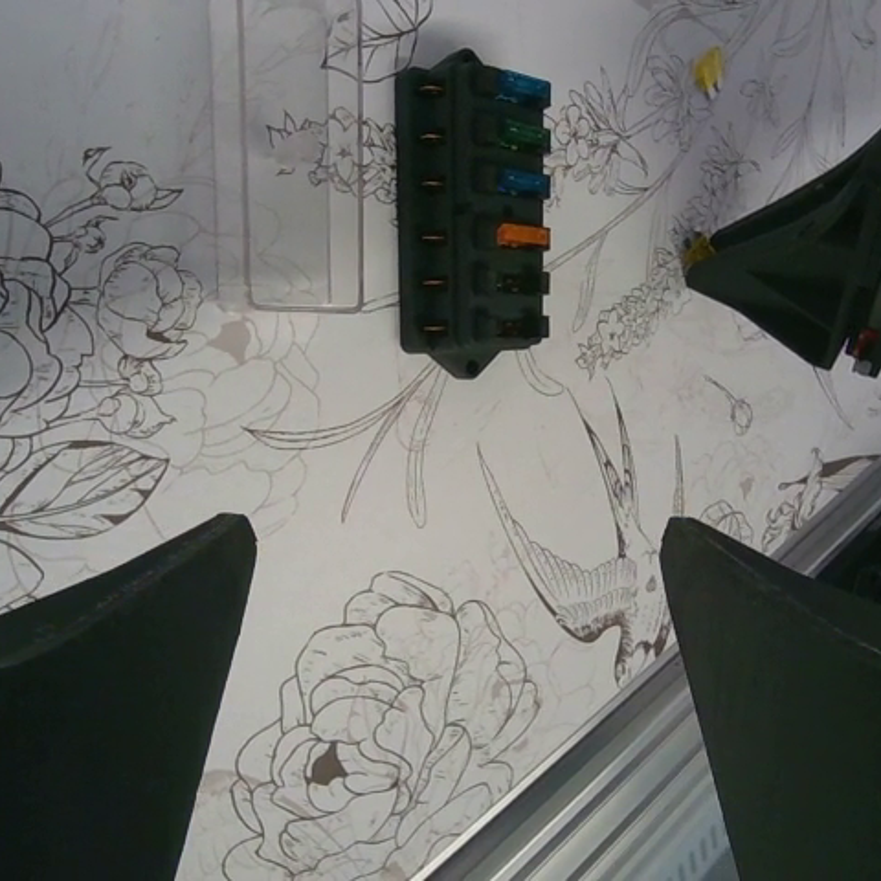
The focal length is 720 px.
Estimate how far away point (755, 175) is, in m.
0.379
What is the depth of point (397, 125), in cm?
24.1
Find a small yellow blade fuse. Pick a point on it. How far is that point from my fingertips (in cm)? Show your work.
Where the fingertips would meet: at (431, 529), depth ≈ 15.0 cm
Small yellow blade fuse: at (711, 65), depth ≈ 34.1 cm
Ahead = object depth - fingertip depth = 34.1 - 15.0 = 19.1 cm
Right of the fingertips ≈ 12.6 cm
Down from the fingertips ≈ -19.9 cm
Total distance = √(ahead² + right² + down²) = √(19.1² + 12.6² + (-19.9)²) = 30.3 cm
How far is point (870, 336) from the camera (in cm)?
28.3
